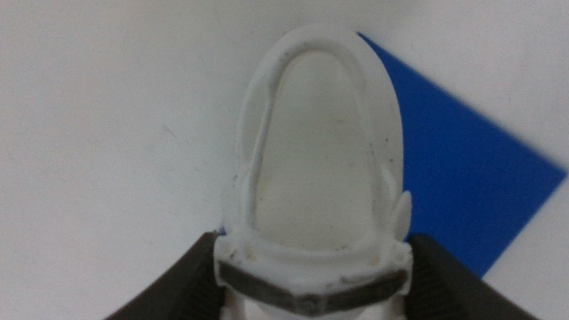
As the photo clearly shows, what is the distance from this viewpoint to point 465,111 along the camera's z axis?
17.7cm

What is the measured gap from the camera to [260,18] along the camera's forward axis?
0.198 meters

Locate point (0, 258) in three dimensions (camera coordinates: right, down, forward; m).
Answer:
(-0.147, 0.051, 0.229)

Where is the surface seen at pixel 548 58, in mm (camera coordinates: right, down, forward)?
(99, -38, 164)

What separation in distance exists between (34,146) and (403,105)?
7.01 inches

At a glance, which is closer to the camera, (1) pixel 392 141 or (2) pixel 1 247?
(1) pixel 392 141

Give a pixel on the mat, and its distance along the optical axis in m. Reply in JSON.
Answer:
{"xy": [461, 184], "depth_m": 0.181}

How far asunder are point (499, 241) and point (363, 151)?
7.4cm

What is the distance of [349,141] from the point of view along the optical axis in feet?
0.515

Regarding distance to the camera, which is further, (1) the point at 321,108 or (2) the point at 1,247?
(2) the point at 1,247

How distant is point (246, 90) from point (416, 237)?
0.367 ft

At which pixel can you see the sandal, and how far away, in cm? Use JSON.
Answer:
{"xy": [310, 191], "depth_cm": 15.2}

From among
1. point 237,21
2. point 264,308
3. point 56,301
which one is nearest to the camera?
point 264,308

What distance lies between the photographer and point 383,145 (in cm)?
19.3

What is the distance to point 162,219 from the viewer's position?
210 mm

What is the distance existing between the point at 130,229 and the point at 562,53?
198 millimetres

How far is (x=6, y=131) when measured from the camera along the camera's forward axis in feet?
0.729

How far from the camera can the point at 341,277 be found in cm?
10.9

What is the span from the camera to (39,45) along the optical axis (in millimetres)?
216
